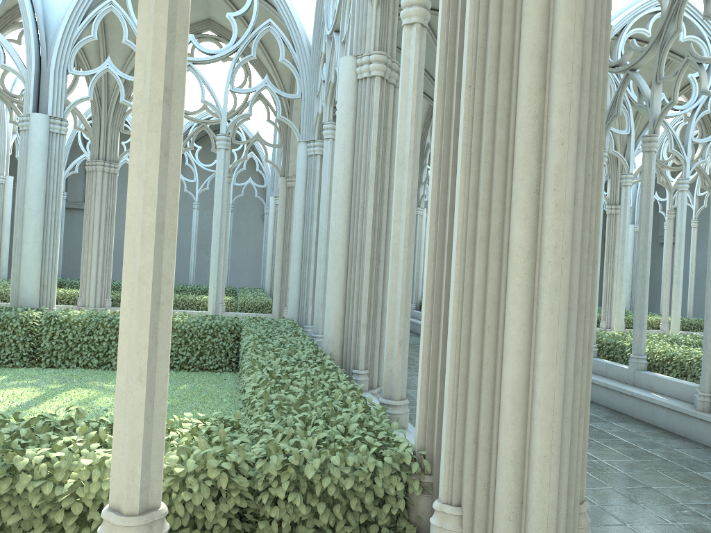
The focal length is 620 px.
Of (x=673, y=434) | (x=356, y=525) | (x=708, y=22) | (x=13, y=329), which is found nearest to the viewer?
(x=356, y=525)

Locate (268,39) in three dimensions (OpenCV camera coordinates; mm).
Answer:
(-2038, -5303, 14404)

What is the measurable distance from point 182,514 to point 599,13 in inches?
117

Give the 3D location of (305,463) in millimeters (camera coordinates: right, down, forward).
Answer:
(-265, 1038, 3246)

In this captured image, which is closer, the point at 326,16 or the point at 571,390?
the point at 571,390

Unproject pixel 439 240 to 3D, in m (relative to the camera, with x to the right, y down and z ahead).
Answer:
(0.43, -0.13, 3.14)

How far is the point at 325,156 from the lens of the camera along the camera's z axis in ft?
31.1

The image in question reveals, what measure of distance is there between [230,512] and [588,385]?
1.82m

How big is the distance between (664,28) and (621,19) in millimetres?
3490

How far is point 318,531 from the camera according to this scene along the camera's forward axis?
3.07m

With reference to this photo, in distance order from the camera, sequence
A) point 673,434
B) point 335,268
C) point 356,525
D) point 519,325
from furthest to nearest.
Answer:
point 673,434 → point 335,268 → point 356,525 → point 519,325

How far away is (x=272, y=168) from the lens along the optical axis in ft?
76.2

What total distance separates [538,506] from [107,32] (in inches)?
571

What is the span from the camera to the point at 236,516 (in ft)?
10.2

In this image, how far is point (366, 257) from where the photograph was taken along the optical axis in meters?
6.29

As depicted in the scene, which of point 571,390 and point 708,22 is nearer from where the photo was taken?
point 571,390

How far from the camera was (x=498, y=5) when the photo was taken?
8.91ft

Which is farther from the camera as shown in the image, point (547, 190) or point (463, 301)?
point (463, 301)

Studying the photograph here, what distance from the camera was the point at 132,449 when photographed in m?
2.43

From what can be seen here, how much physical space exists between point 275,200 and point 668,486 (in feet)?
52.4

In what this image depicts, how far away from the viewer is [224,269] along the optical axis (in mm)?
15352

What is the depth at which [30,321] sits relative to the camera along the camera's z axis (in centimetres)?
922

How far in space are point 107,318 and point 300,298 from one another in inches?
126
